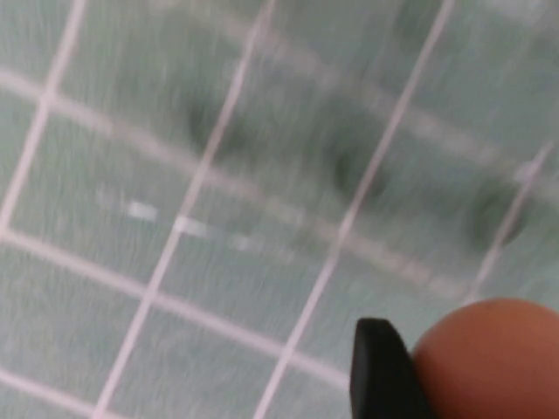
depth of the egg @ (494, 353)
Answer in mm.
About 93 mm.
depth from camera for the spot at (60, 82)
Answer in mm.
About 153 mm.
Compared with the spot at (506, 399), is the spot at (60, 142) closer to the camera? Write 1 for yes and 0 for no.
0
Are the camera and the spot at (118, 320) separated by more than 200 mm? Write 1 for yes and 0 for no.
0
